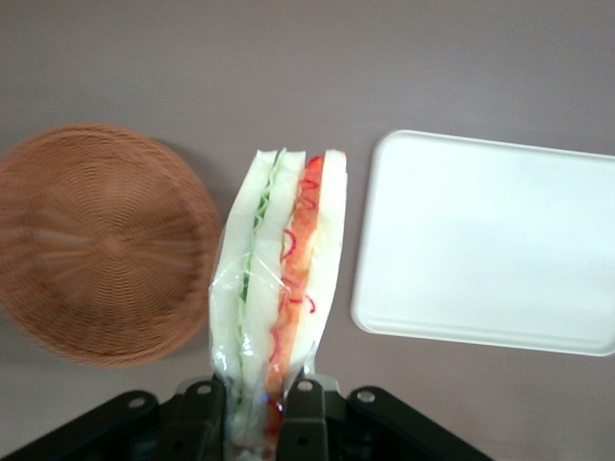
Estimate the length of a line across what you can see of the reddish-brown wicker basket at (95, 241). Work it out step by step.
True size ≈ 28.6 cm
Opposite edges: (110, 126), (110, 364)
Size in the image = 364 - 126 = 238 px
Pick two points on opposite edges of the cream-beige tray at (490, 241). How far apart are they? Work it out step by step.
True size ≈ 26.9 cm
Opposite edges: (481, 344), (502, 143)
Size in the image = √((502 - 481)² + (344 - 143)²) = 202 px
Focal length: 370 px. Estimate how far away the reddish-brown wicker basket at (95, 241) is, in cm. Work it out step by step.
Distance = focal length × true size / size in the image = 370 × 28.6 / 238 = 44.5 cm
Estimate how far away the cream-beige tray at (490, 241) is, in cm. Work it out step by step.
Distance = focal length × true size / size in the image = 370 × 26.9 / 202 = 49.3 cm
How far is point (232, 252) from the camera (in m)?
0.133
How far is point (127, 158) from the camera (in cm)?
44.7
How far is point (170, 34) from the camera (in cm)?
43.9
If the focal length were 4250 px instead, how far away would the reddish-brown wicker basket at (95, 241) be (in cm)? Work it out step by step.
Distance = focal length × true size / size in the image = 4250 × 28.6 / 238 = 510.7 cm
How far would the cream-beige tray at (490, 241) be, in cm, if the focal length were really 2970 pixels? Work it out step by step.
Distance = focal length × true size / size in the image = 2970 × 26.9 / 202 = 395.5 cm
